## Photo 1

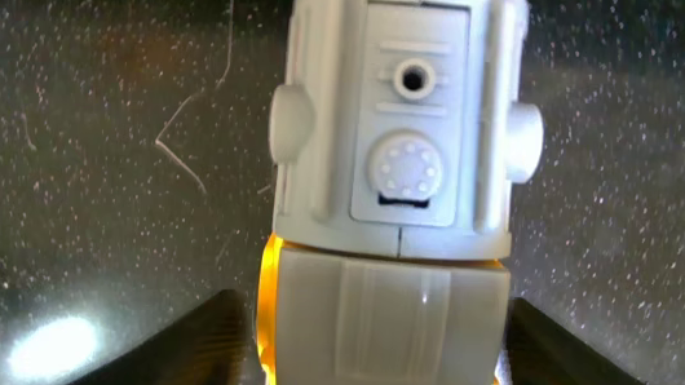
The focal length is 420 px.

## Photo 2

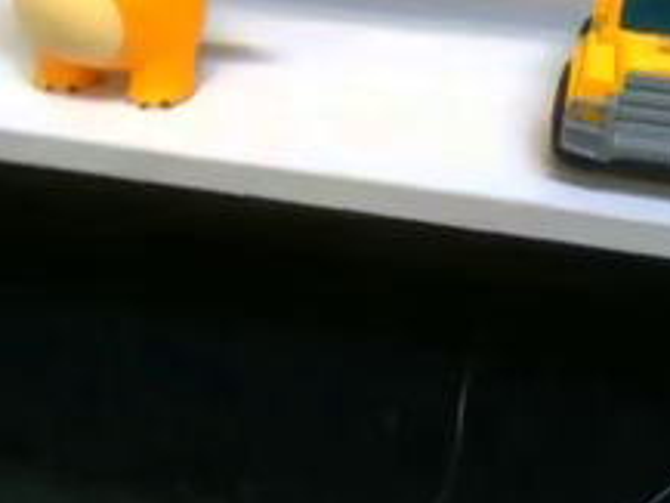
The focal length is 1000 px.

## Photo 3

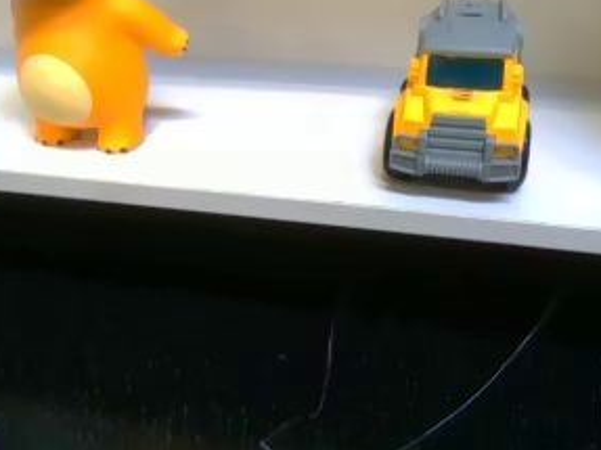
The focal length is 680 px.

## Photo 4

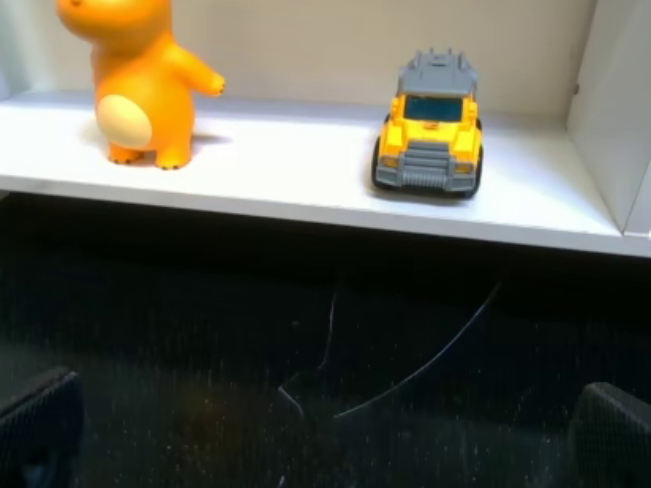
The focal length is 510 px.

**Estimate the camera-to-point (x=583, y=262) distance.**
Approximately 0.412 metres.

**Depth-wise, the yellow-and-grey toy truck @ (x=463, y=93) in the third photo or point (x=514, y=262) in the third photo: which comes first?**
The yellow-and-grey toy truck @ (x=463, y=93) in the third photo sits closer.

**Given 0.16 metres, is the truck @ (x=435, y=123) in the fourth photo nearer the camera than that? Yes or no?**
no

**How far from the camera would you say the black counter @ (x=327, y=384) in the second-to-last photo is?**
It's 0.332 metres away.

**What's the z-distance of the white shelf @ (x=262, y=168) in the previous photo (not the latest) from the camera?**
Maybe 0.336 metres.

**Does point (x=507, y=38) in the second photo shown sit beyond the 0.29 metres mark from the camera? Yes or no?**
yes

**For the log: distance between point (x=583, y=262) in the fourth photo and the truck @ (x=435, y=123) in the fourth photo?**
I get 0.205 metres.

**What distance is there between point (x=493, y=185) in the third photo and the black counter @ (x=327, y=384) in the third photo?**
Roughly 0.123 metres.

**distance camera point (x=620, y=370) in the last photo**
0.317 metres from the camera.

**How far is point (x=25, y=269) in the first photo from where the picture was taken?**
Around 0.141 metres.

